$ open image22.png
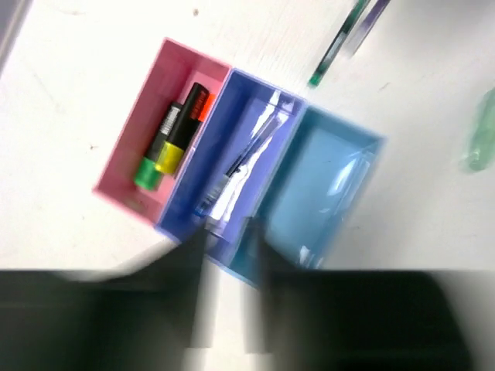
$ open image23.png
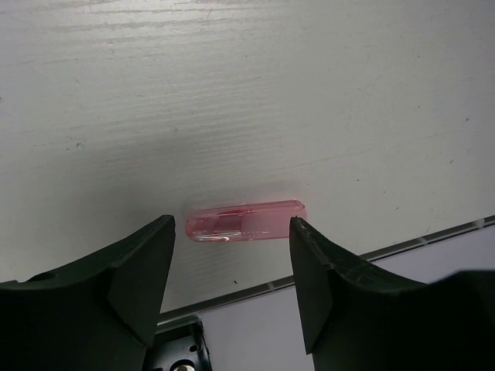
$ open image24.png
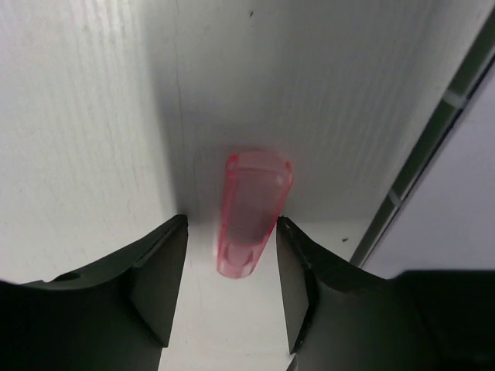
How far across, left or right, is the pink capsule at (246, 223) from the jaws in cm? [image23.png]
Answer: right: 0.8 cm
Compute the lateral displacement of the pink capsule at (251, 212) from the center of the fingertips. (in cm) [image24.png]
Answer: right: 1.0 cm
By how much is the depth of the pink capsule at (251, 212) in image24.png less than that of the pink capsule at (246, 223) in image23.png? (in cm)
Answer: 7.0 cm
